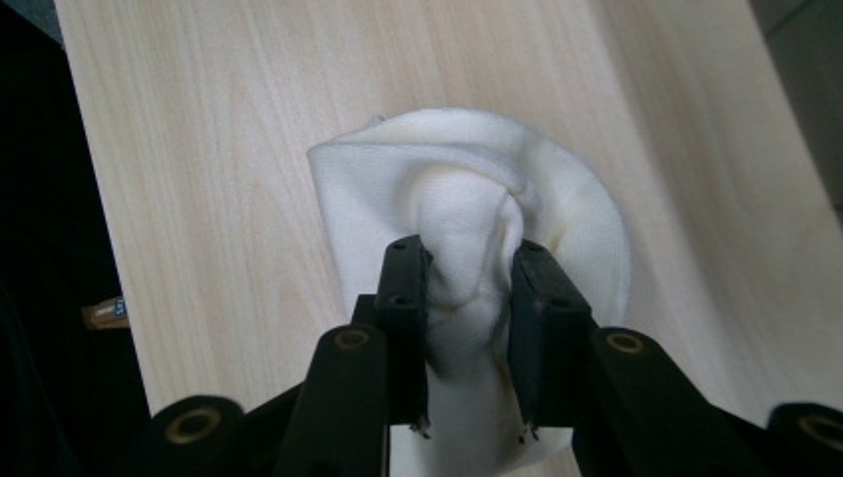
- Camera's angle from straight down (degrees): 9°
